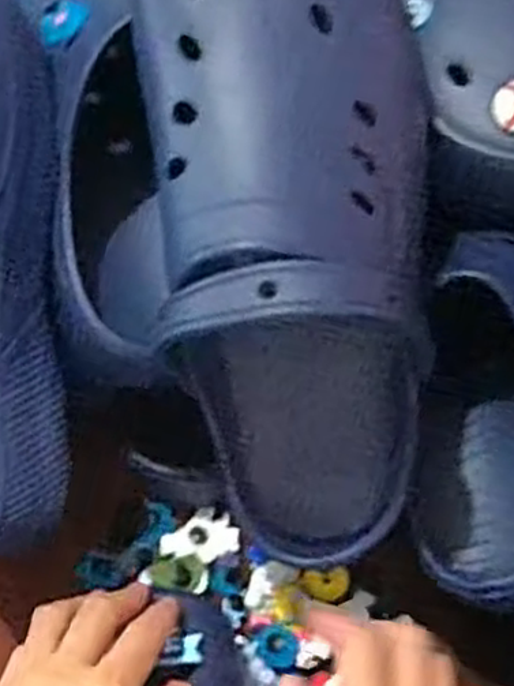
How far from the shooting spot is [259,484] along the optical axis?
46.8 cm

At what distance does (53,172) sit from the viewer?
0.484 m

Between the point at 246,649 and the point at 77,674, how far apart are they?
0.442 feet

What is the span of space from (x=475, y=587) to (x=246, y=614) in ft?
0.425

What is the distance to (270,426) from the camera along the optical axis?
467 millimetres

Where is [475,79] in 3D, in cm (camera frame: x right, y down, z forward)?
(10.4, -12.4, 48.6)

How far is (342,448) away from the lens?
1.531ft

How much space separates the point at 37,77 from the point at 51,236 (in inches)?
3.08

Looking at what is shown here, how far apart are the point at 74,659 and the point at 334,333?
19.1 cm

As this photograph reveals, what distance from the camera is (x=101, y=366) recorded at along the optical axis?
1.564ft

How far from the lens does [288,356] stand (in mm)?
462

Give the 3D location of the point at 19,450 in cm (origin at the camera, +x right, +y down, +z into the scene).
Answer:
(-11.4, 5.2, 45.7)

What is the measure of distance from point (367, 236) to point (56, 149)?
0.171 metres

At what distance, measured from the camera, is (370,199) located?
0.414m

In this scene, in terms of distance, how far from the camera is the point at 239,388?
18.23 inches

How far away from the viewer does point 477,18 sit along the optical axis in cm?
49.0

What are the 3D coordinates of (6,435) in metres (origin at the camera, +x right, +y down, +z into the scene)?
(-0.120, 0.045, 0.452)
